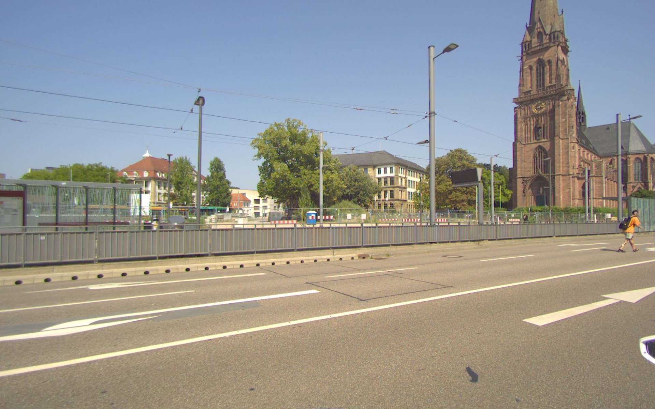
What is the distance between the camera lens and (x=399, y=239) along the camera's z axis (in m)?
14.2

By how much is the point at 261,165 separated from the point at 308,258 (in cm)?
6038

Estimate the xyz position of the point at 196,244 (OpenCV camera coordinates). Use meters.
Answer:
(-3.97, 1.08, 10.00)

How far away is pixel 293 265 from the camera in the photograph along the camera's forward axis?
988 cm

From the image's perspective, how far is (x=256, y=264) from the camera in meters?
10.3

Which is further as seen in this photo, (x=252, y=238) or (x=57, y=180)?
(x=57, y=180)

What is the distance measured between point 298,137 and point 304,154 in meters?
4.65

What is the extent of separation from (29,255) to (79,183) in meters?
9.21

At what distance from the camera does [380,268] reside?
8.96 m

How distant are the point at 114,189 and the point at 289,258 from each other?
12.8 meters

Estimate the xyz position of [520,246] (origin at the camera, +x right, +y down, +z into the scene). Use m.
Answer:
(8.44, 1.70, 14.90)

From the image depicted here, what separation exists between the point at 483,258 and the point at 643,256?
521cm

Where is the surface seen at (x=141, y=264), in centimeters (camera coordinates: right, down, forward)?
(-514, 152, 915)

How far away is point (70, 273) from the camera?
802 cm

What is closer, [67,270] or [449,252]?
[67,270]

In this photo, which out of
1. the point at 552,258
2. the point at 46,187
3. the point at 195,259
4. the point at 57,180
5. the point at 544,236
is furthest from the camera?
the point at 544,236

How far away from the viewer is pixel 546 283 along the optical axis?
6.71 metres

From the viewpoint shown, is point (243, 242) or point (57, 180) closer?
point (243, 242)

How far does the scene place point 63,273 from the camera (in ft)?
26.1

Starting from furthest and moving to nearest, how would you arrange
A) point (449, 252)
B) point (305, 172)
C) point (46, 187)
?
point (305, 172) → point (46, 187) → point (449, 252)

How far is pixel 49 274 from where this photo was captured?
307 inches

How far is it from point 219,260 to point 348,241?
15.9ft

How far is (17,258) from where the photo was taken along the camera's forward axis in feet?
26.1
